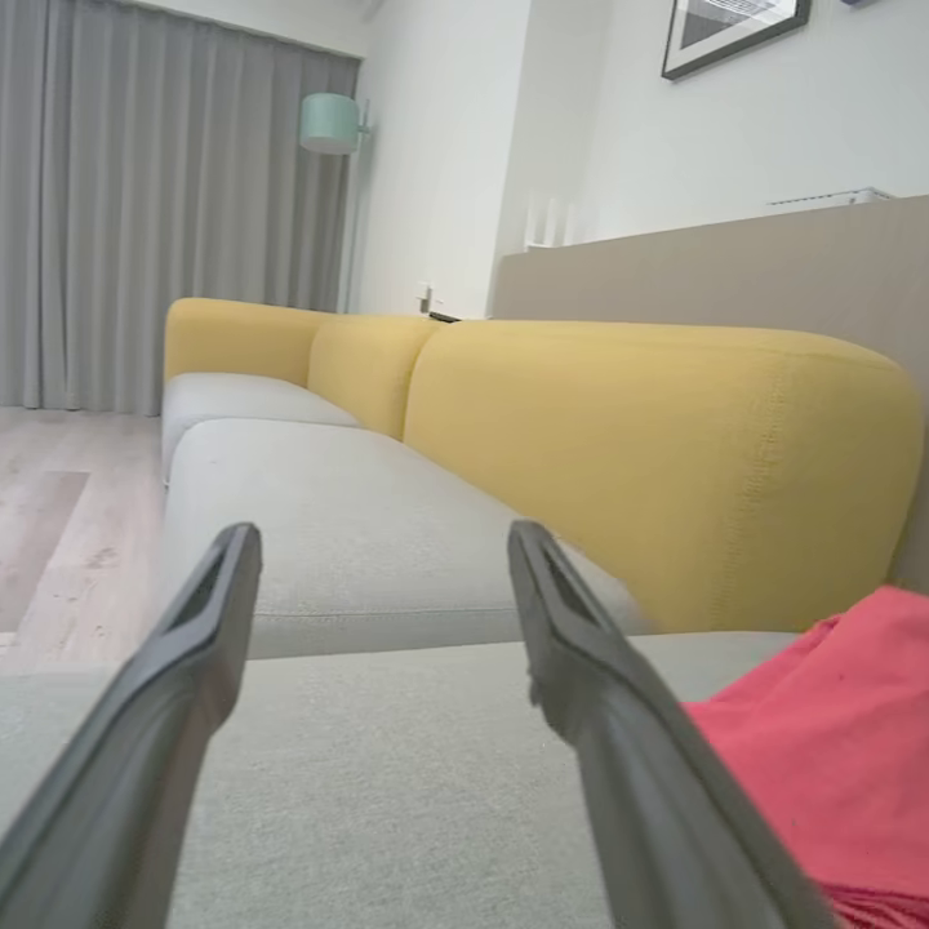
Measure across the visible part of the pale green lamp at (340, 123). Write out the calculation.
True size ≈ 31.5 cm
Edges: (298, 123), (365, 123)
Size in the image = 365 - 298 = 67 px
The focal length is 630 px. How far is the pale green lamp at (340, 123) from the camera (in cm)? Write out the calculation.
Depth = focal length × true size / size in the image = 630 × 31.5 / 67 = 296.2 cm
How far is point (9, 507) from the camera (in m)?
1.75
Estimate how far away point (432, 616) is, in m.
0.64
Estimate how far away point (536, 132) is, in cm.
183.0
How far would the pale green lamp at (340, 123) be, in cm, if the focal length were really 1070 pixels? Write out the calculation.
Depth = focal length × true size / size in the image = 1070 × 31.5 / 67 = 503.1 cm
